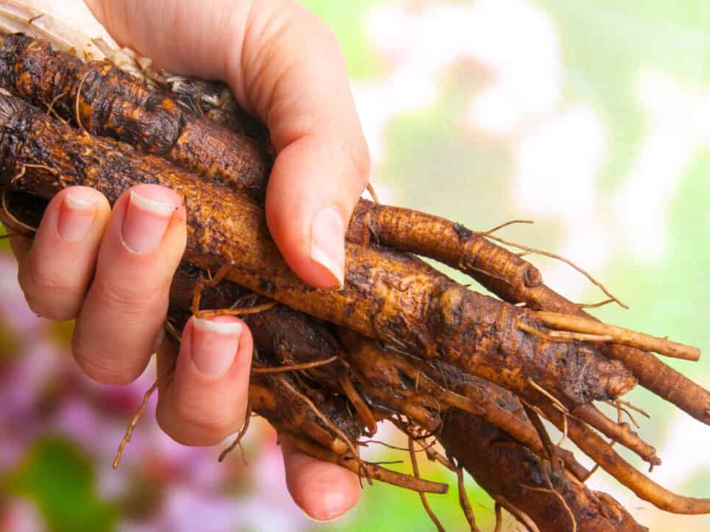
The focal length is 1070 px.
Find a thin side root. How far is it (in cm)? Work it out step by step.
Pixel: (614, 334)
Endpoints: (533, 314), (700, 353)
Apparent span = sqrt((700 - 533)**2 + (353 - 314)**2) = 171 px
True span ~ 3.4 cm
Distance = focal length * true span / apparent span = 1070 * 3.4 / 171 = 21.3 cm
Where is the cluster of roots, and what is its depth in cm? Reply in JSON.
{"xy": [375, 325], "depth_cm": 22.3}
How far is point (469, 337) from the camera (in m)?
0.216
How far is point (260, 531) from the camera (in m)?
0.313
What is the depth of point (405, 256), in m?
0.231
